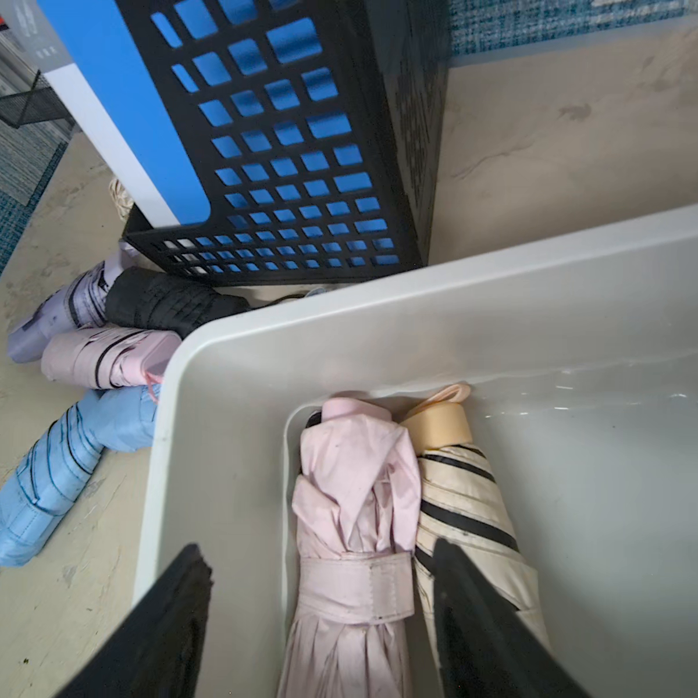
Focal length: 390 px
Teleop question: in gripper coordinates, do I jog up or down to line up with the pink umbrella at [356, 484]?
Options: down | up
down
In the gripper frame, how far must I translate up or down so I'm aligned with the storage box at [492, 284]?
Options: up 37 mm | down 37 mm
up 37 mm
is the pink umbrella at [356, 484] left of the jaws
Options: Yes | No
No
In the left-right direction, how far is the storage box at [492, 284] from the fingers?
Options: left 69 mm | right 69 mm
right 69 mm
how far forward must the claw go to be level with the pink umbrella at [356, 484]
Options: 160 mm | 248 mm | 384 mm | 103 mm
103 mm
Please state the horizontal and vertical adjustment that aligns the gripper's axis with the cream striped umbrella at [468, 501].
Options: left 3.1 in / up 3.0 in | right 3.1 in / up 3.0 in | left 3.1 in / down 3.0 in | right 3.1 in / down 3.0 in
right 3.1 in / down 3.0 in
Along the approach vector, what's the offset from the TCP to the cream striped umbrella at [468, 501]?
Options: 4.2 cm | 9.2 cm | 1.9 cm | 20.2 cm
9.2 cm
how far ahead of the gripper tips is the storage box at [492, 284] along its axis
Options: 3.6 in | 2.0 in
3.6 in
